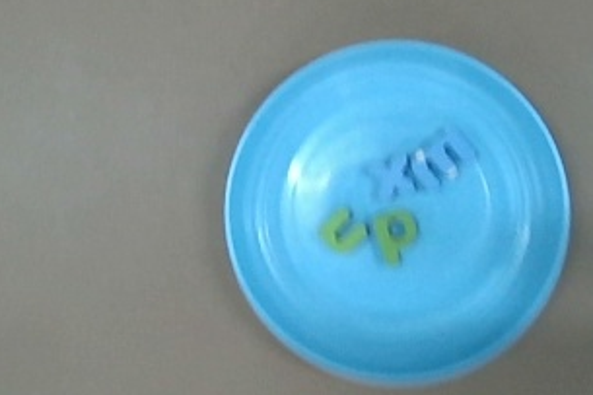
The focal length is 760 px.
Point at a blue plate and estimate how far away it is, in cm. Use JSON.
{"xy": [399, 201], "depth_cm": 45.7}
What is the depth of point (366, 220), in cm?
45.9
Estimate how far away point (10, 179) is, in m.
0.485
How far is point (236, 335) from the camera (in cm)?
47.2
